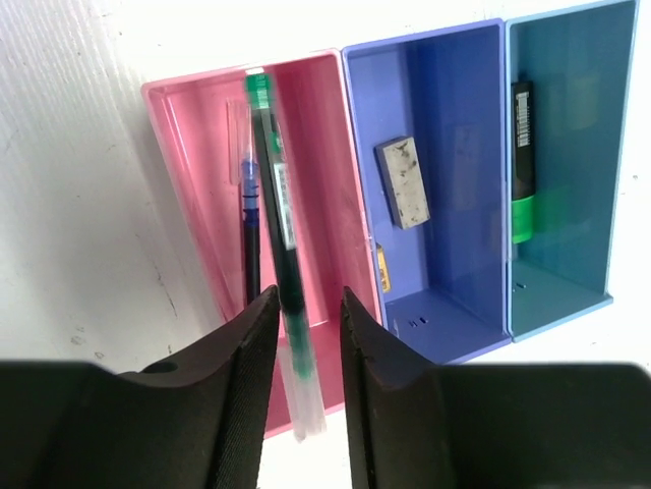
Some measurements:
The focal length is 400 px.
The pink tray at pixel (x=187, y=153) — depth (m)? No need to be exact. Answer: 0.21 m
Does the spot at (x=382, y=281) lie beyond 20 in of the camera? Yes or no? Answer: No
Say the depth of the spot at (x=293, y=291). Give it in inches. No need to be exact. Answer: 6 in
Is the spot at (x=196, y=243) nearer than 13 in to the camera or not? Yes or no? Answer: Yes
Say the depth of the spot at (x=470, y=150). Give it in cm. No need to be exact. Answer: 21 cm
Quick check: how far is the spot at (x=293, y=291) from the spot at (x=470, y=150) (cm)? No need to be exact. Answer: 13 cm
